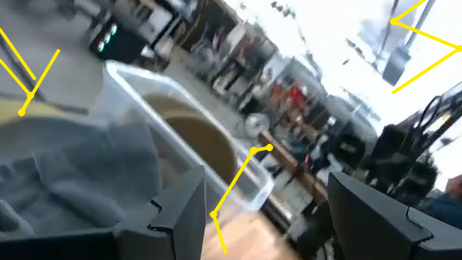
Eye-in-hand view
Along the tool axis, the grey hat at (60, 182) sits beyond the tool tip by 14 cm.
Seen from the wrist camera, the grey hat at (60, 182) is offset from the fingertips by 20 cm to the left.
